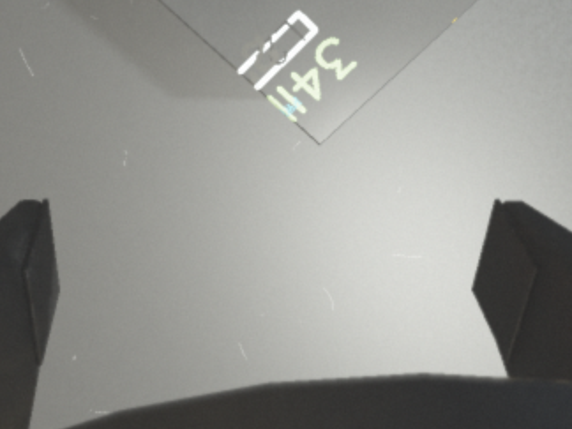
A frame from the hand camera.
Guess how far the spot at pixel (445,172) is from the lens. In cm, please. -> roughly 28.7 cm
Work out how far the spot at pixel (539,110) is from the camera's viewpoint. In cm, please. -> roughly 27.8 cm
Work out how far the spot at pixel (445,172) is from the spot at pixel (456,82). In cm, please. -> roughly 3.7 cm
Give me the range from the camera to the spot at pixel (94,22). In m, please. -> roughly 0.238 m
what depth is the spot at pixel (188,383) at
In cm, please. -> roughly 32.4 cm
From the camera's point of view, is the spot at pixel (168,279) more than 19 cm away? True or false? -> true
